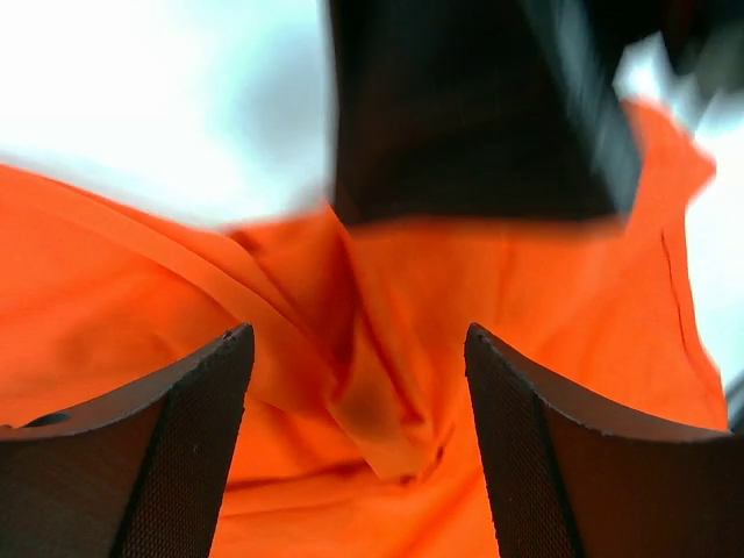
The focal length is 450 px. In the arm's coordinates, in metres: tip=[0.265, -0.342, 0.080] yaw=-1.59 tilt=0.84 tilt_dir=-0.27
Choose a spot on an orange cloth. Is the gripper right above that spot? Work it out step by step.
Orange cloth: at (357, 464)
Spot straight below the gripper: (325, 332)
Offset right in the picture ≈ 0.017 m
Offset up in the picture ≈ -0.066 m
Picture right, in the arm's axes = (cos(yaw), sin(yaw)) = (cos(-1.59), sin(-1.59)) = (-0.019, -1.000)
Picture up, in the arm's axes = (-sin(yaw), cos(yaw)) = (1.000, -0.019)
Move = offset right * picture right + offset up * picture up = 0.017 * (-0.019, -1.000) + (-0.066) * (1.000, -0.019) = (-0.066, -0.016) m
New position = tip + move = (0.265, -0.342) + (-0.066, -0.016) = (0.199, -0.358) m
Length of the move = sqrt((-0.066)^2 + (-0.016)^2) = 0.068 m
Lined up (within 0.02 m)? 0.068 >= 0.02, so no
